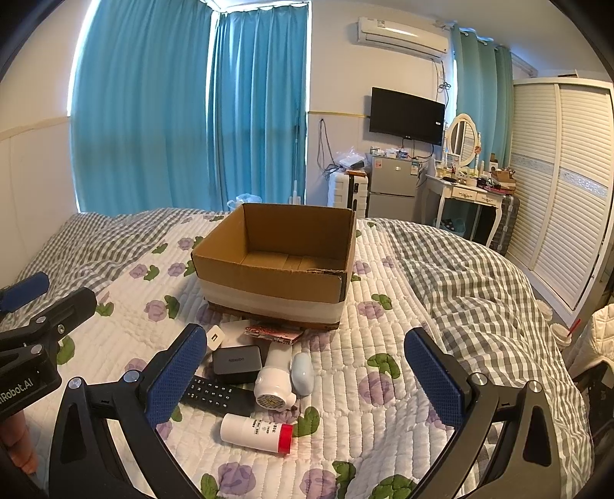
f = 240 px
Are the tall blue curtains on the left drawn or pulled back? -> They are drawn across the window.
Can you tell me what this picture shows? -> It shows a bedroom seen from behind black gripper jaws, with a cardboard box and a group of small household items on a flowered quilt, and a wall-mounted TV, a small fridge and a dressing table in the background.
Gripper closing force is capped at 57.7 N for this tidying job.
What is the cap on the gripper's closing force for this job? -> The closing force is capped at 57.7 N.
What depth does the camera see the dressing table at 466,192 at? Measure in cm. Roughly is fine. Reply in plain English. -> That's 161 centimetres.
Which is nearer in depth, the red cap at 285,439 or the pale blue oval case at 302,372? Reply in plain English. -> It looks like the red cap is nearer.
